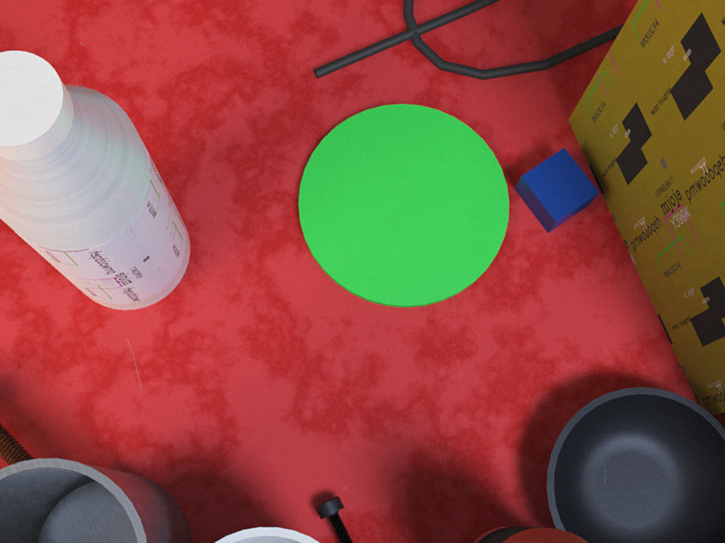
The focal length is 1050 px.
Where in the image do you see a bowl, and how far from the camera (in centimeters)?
(639, 471), 46.3 centimeters

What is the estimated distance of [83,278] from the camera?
41.7 cm

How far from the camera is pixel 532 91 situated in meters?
0.51

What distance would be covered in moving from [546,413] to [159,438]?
6.83 inches

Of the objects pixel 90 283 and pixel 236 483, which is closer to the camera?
pixel 90 283

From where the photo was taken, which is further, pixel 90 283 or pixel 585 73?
pixel 585 73

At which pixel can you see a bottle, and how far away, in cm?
(86, 188), 34.2 cm

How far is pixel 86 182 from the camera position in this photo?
341mm

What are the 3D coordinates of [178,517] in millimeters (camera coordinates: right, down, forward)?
(-76, 102, 433)

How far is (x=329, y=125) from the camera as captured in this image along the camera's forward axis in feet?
1.64

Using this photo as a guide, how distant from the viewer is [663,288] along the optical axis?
46.4cm

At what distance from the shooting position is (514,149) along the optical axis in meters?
0.50

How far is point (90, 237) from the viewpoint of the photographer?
0.36 metres

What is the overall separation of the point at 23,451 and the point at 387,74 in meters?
0.24

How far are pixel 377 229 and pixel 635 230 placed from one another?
0.12 m

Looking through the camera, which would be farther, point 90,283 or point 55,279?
point 55,279

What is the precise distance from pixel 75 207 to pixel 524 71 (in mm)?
248

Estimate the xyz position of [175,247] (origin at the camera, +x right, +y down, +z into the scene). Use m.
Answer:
(-0.080, -0.010, 0.447)

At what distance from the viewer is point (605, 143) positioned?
46.9 centimetres
